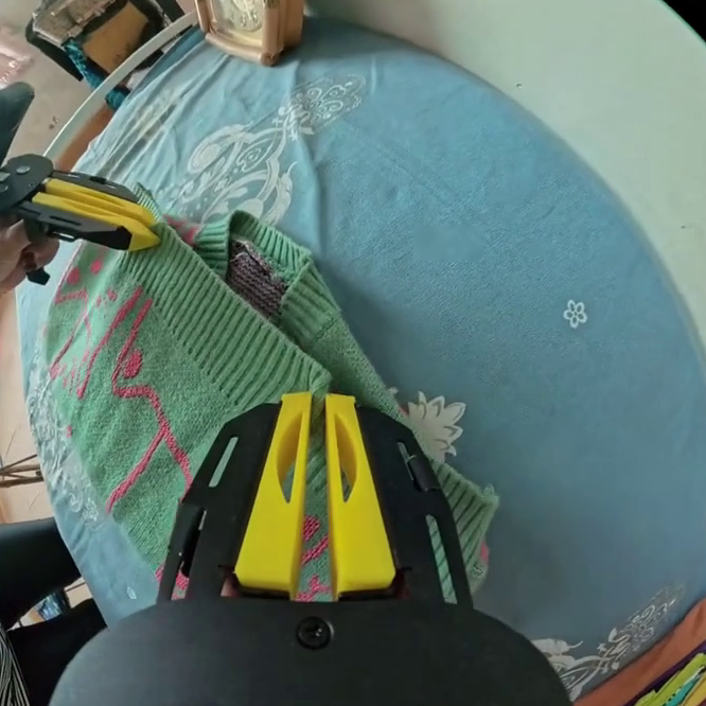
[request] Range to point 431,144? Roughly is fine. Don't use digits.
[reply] two hundred ninety-nine millimetres
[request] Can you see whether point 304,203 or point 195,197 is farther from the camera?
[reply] point 195,197
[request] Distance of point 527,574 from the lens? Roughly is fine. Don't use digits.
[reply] two hundred nineteen millimetres
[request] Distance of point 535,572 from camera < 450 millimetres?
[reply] yes
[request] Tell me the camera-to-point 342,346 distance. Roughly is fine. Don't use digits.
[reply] two hundred fifty-four millimetres
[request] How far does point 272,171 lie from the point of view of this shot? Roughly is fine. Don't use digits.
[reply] three hundred forty-six millimetres
